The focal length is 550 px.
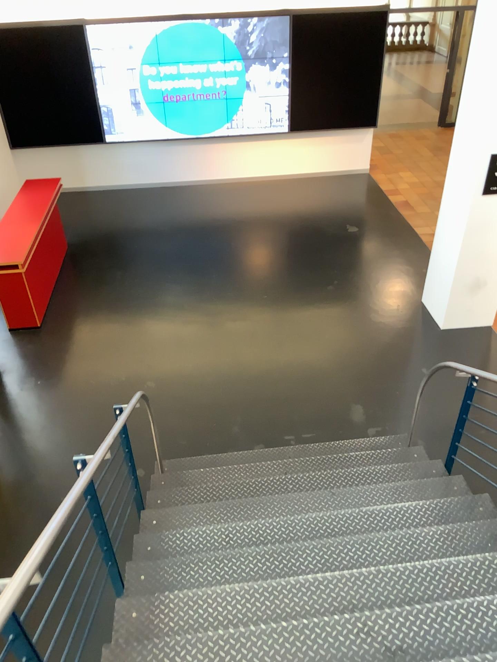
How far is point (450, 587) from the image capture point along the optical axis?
2.52 metres

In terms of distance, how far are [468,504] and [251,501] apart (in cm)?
135

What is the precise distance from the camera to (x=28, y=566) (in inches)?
58.8

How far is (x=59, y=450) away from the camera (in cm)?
488

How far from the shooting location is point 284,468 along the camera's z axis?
4246mm

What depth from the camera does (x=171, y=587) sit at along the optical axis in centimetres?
267

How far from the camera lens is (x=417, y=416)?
14.1 ft

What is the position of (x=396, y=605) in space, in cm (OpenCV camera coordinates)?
(66, 124, 243)

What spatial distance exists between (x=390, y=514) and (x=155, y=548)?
4.55ft

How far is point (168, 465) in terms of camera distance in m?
4.61

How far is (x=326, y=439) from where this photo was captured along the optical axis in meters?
4.95

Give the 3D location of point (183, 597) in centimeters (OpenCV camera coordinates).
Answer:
(-30, 128, 256)

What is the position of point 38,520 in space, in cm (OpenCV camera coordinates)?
(-170, 160, 448)

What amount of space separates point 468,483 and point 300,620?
1.77m

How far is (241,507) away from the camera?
3.57 m
